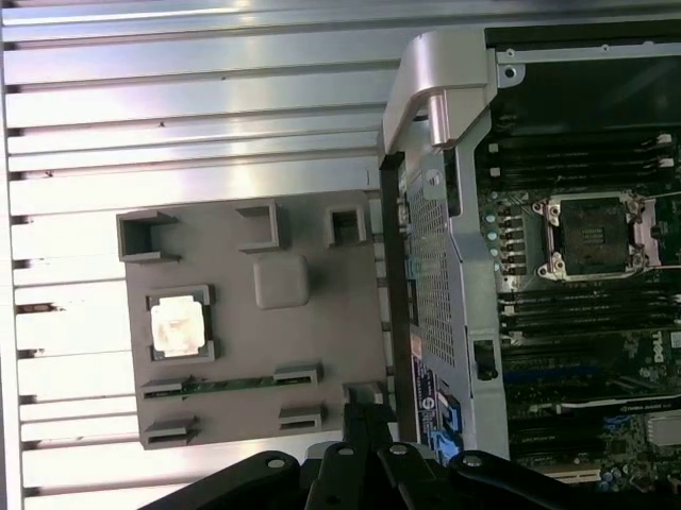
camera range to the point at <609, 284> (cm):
36.2
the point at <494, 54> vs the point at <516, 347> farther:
point at <516, 347>
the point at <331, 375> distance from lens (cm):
36.5
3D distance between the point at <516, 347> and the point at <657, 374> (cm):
12.7
